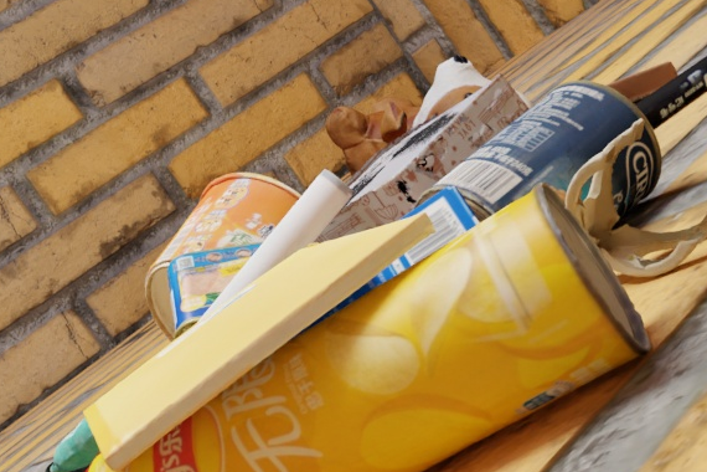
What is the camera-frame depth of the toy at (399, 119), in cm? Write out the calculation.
Edges: (336, 146), (468, 59)
Real size across the view ≈ 14.7 cm
Size in the image = √((468 − 336)² + (146 − 59)²) = 158 px
Focal length ≈ 1140 px
Depth = focal length × real size / size in the image = 1140 × 14.7 / 158 = 106.1 cm
